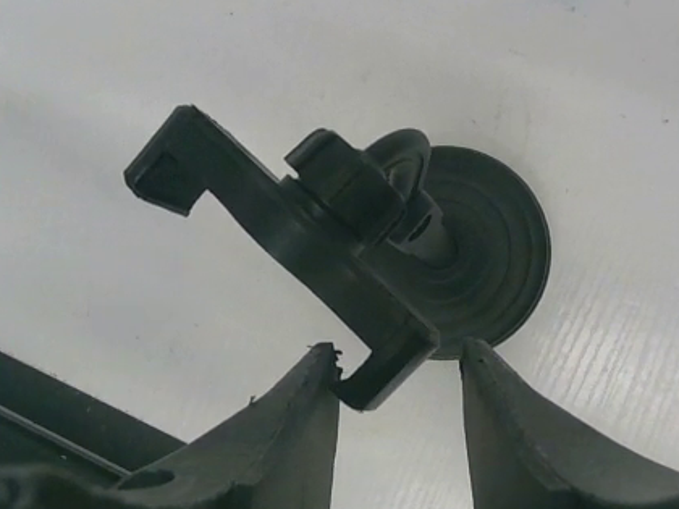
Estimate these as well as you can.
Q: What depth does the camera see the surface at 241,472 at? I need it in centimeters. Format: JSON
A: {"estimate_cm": 7.7}
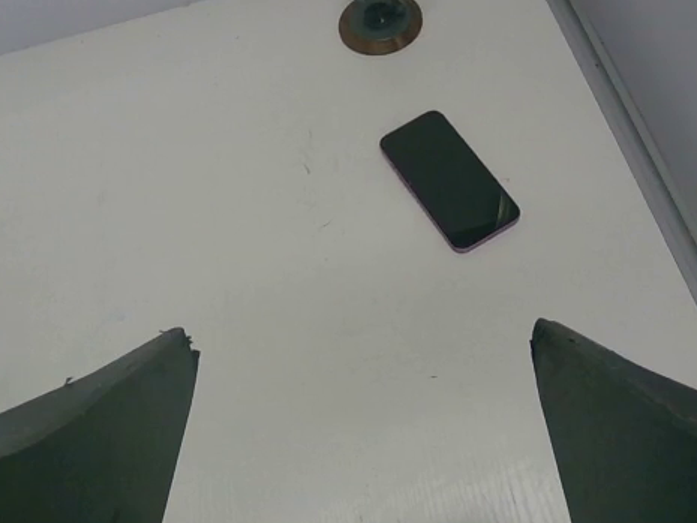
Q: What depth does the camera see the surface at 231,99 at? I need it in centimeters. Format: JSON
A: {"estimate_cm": 63.7}
